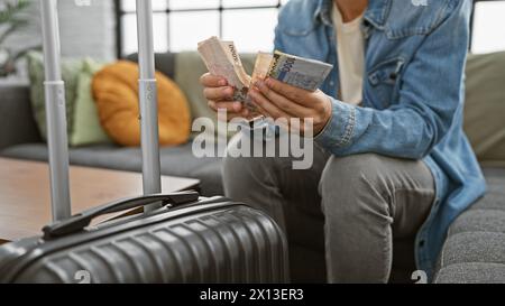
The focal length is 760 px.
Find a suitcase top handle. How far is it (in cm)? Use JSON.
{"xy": [112, 209], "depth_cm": 118.9}
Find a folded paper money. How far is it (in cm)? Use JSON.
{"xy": [263, 68], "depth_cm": 139.8}
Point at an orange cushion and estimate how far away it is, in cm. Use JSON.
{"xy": [127, 105], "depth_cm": 245.3}
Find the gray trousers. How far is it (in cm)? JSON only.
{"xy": [342, 202], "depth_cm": 149.5}
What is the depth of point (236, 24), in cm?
313.8
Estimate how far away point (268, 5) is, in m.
3.029
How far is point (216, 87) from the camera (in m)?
1.462
